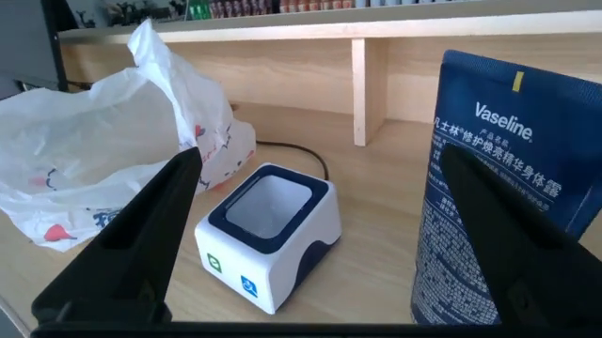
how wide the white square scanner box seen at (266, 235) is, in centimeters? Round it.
Roughly 12 centimeters
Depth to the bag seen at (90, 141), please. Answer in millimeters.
Roughly 457 millimeters
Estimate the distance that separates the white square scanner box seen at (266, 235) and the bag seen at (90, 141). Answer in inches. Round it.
Roughly 14 inches
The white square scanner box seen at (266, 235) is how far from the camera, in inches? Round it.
Roughly 10 inches
